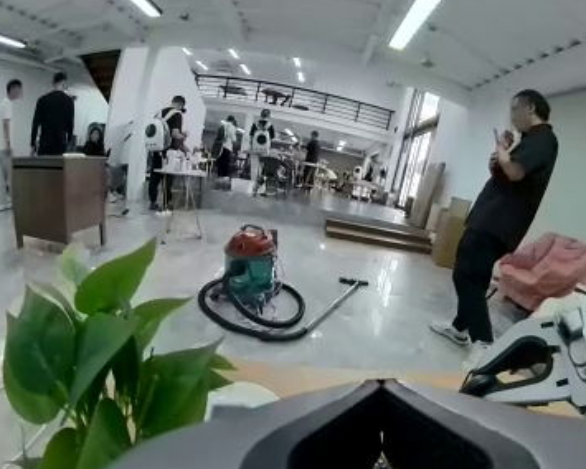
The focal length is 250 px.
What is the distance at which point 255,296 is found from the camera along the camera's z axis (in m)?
1.508

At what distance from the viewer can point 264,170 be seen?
425.6cm

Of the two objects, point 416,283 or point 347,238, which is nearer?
point 416,283

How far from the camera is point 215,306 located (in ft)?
4.990

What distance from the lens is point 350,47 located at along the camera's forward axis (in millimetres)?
3293

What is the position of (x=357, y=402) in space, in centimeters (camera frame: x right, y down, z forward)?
(1.9, 5.9, 7.4)

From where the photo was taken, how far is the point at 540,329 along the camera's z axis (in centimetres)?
16.6

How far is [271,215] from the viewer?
418.4 centimetres

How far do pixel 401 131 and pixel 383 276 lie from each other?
360.3cm

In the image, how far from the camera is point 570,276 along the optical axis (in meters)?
1.100

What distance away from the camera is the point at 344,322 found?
145.9 cm

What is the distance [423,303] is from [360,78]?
4.536 metres

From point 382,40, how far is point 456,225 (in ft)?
8.998

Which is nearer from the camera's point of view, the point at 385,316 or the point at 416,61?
the point at 385,316

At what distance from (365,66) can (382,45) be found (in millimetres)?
440

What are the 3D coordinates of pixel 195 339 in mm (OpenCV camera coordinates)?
(-501, 499, 1207)

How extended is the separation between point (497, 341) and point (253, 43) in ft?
15.107

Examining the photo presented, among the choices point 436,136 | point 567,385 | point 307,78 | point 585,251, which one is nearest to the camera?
point 567,385

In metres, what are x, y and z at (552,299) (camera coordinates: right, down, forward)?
(1.679, 0.416, 1.025)

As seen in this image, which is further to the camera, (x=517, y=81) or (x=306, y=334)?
(x=517, y=81)

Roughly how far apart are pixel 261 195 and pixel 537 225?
13.489 ft

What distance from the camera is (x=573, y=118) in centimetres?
144.3

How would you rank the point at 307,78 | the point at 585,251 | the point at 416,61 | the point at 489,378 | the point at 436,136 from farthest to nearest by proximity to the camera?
the point at 307,78
the point at 436,136
the point at 416,61
the point at 585,251
the point at 489,378
